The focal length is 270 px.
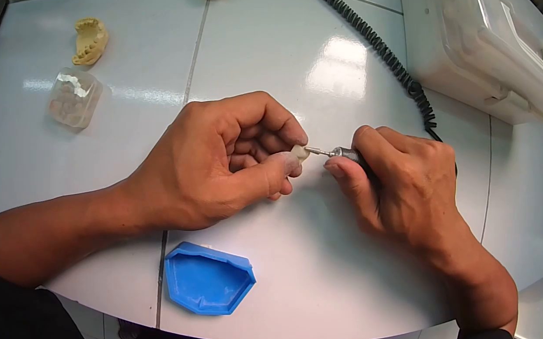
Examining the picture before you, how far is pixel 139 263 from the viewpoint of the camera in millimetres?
229

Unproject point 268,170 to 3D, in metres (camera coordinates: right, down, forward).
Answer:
(-0.002, 0.001, 0.184)

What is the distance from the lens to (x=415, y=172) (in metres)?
0.180

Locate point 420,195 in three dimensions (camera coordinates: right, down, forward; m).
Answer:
(0.115, 0.023, 0.183)

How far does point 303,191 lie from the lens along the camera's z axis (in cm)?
24.5

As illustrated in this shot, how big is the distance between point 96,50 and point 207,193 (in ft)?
0.623

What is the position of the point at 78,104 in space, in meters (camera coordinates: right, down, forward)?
(-0.193, -0.061, 0.213)

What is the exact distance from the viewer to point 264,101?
7.21 inches

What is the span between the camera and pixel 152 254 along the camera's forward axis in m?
0.231

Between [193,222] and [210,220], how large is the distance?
0.038 ft

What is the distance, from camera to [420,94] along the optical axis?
261 millimetres

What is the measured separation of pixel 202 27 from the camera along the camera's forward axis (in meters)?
0.241

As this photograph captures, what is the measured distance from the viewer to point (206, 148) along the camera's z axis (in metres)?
0.163

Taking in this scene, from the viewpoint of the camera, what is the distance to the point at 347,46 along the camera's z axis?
0.854ft

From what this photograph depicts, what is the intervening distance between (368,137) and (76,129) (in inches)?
10.67
